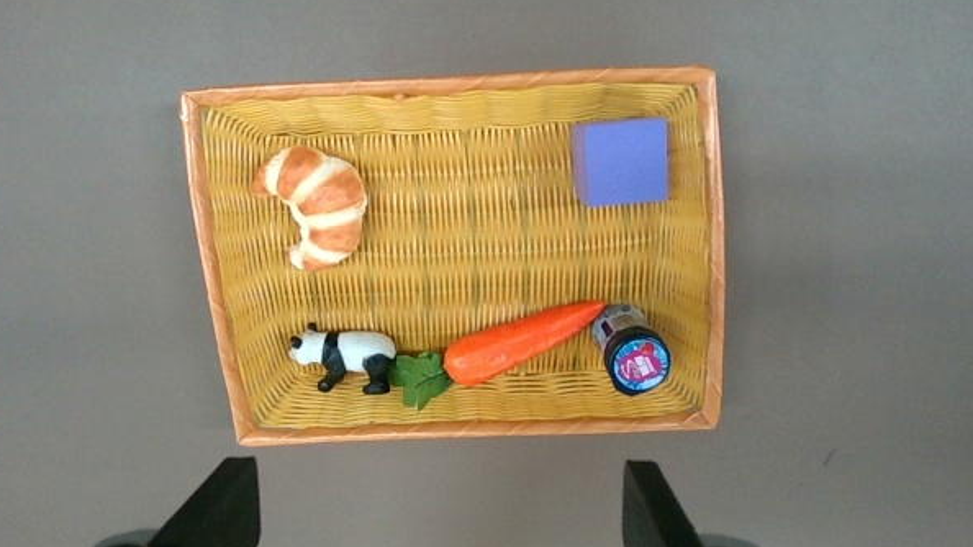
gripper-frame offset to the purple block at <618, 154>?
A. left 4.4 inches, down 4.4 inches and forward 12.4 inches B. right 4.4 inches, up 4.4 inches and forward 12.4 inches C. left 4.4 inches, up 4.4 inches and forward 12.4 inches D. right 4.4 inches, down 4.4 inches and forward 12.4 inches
B
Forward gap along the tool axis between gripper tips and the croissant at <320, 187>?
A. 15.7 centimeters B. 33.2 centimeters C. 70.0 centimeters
B
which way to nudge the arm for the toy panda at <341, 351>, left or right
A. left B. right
A
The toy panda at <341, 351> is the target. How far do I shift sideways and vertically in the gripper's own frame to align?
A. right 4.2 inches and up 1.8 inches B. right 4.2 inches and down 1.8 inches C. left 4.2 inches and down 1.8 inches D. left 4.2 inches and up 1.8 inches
C
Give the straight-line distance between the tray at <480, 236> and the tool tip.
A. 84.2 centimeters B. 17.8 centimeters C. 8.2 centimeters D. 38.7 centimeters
D
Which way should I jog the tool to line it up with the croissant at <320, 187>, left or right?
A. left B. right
A
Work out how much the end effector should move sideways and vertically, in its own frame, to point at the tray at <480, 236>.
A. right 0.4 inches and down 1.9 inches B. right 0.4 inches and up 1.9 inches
B
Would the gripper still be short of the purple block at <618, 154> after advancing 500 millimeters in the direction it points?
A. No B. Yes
A
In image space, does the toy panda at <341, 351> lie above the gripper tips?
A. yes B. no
A
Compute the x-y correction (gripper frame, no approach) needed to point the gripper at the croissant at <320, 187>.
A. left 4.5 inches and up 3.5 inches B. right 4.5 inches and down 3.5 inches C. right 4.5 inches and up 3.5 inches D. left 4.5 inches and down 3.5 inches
A
